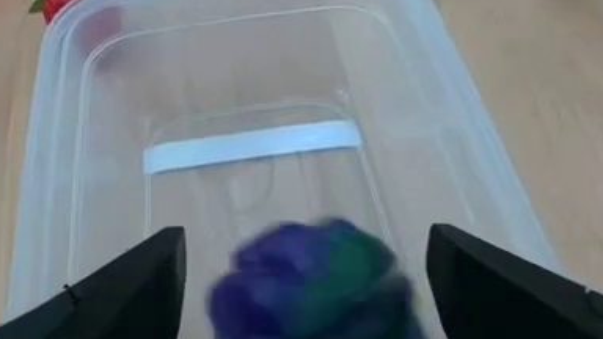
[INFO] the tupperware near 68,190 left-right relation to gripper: Left
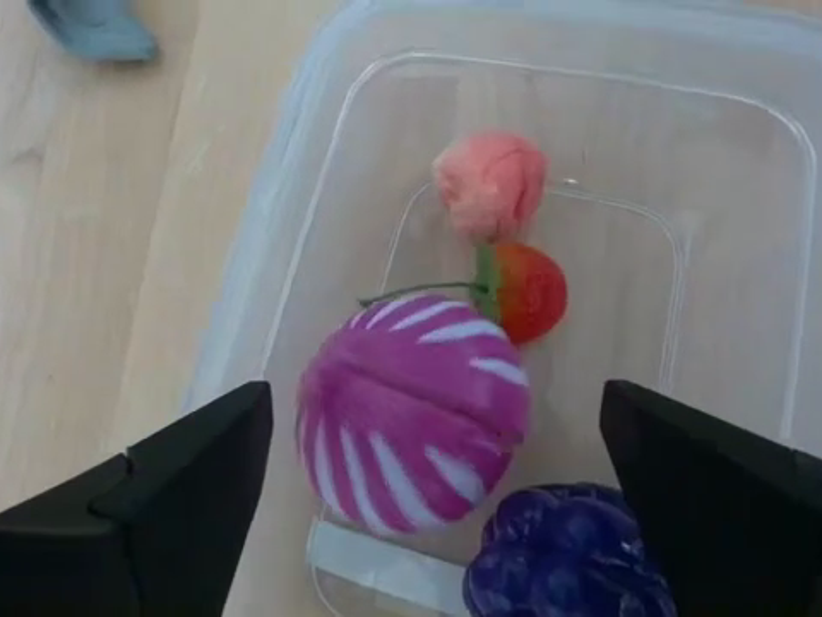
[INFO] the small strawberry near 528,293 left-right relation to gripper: Right
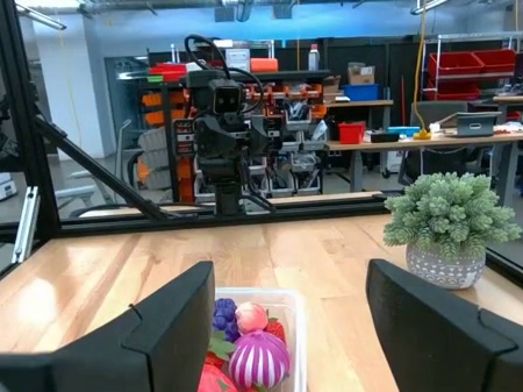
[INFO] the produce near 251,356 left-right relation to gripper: Left
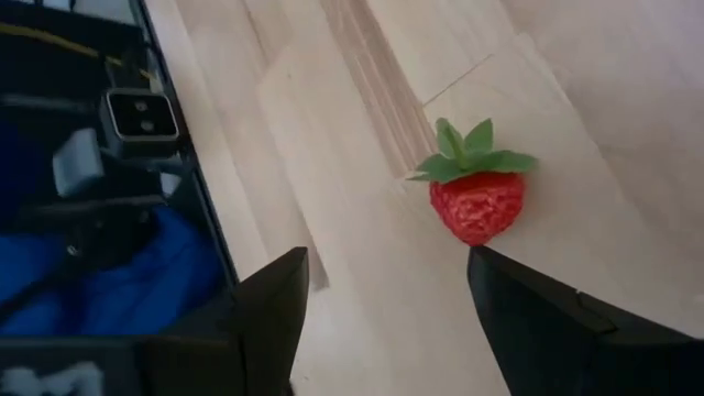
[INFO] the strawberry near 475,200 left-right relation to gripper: Right
